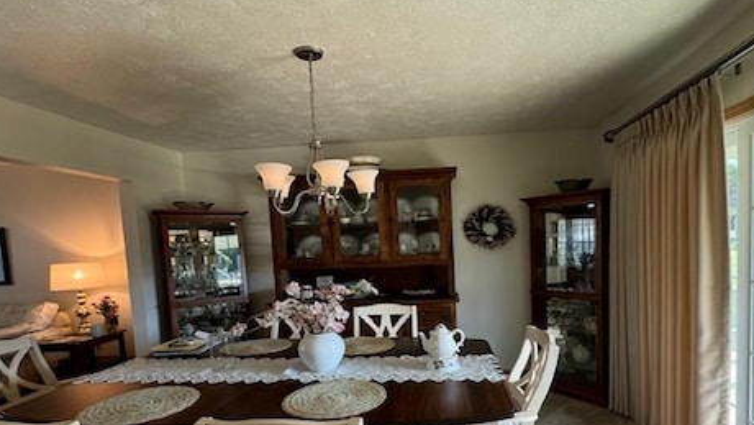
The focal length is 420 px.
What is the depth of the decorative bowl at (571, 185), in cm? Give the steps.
Edges: (555, 184), (593, 180)
Real span ≈ 31.0 cm
Apparent span = √((593 - 555)² + (184 - 180)²) = 38 px
Depth = focal length · real span / apparent span = 420 · 31.0 / 38 = 342.6 cm
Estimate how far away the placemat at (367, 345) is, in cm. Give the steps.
Edges: (345, 345), (395, 345)
Real span ≈ 30.5 cm
Apparent span = 395 - 345 = 50 px
Depth = focal length · real span / apparent span = 420 · 30.5 / 50 = 256.2 cm
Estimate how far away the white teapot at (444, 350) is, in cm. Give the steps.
Edges: (441, 323), (441, 371)
Real span ≈ 23.8 cm
Apparent span = 371 - 323 = 48 px
Depth = focal length · real span / apparent span = 420 · 23.8 / 48 = 208.2 cm
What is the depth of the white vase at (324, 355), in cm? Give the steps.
Edges: (297, 351), (345, 351)
Real span ≈ 23.2 cm
Apparent span = 345 - 297 = 48 px
Depth = focal length · real span / apparent span = 420 · 23.2 / 48 = 203.0 cm
